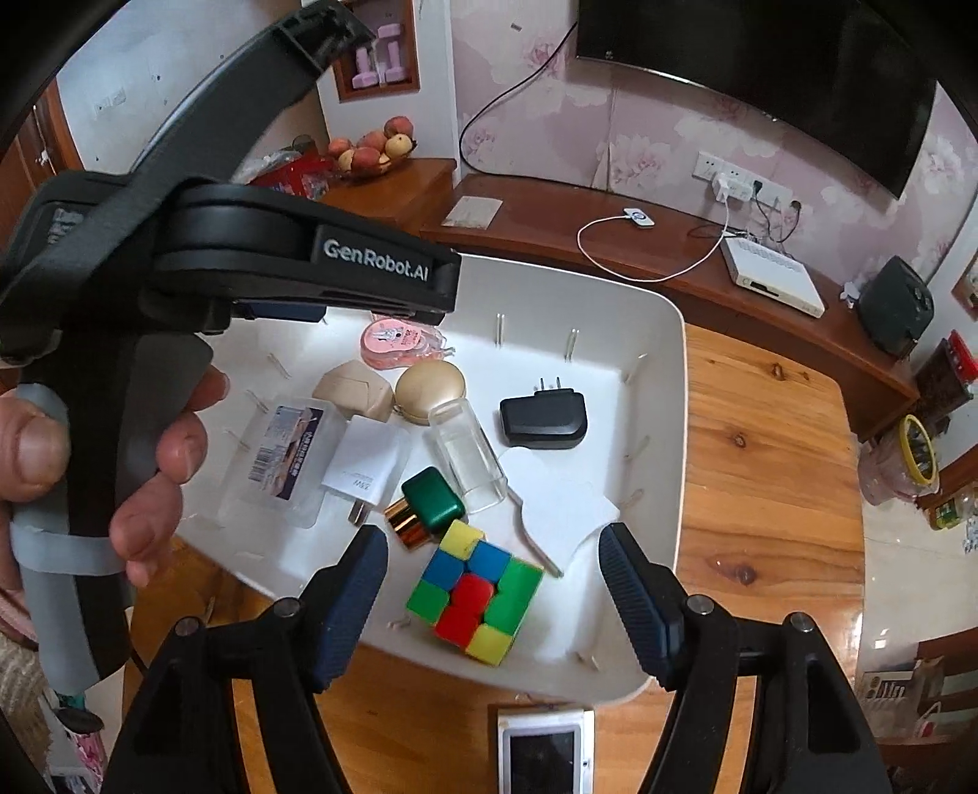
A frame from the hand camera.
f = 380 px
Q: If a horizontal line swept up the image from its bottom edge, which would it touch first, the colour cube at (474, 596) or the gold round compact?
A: the colour cube
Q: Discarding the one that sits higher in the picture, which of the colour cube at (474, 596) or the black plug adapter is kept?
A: the colour cube
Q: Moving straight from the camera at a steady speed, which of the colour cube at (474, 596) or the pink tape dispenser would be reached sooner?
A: the colour cube
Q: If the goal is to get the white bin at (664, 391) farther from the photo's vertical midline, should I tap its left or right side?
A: left
